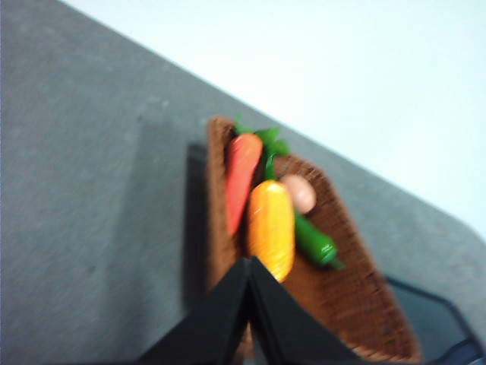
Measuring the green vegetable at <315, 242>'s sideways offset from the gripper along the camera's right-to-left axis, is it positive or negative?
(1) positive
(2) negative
2
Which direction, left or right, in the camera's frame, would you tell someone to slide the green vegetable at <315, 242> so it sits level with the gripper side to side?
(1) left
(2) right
1
